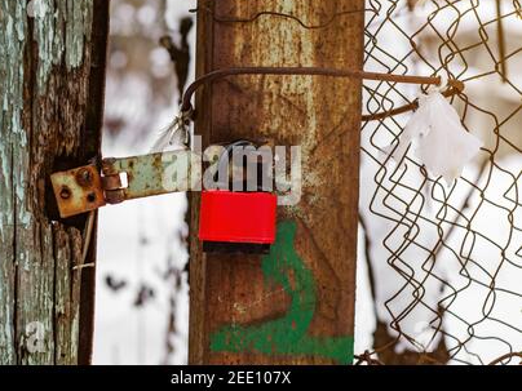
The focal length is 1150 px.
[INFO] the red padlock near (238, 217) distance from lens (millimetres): 760
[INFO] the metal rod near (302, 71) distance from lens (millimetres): 768
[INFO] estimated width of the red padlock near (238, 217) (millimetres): 50
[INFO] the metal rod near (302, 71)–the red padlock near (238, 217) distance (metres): 0.11
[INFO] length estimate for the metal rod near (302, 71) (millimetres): 173
